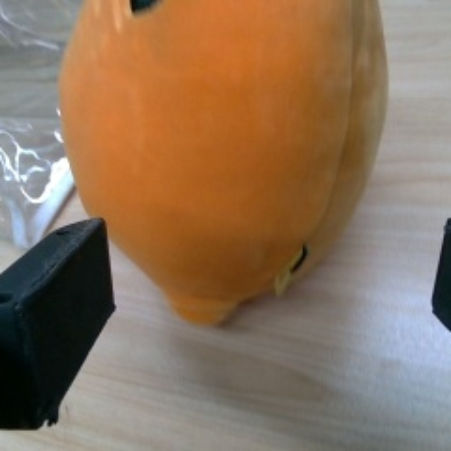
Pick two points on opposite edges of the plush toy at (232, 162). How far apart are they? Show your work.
Actual size ≈ 8.9 cm
Edge pixels: (72, 162), (373, 162)
Apparent size = 373 - 72 = 301 px
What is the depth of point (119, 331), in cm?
17.6
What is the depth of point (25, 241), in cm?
21.2
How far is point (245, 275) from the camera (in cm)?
12.8
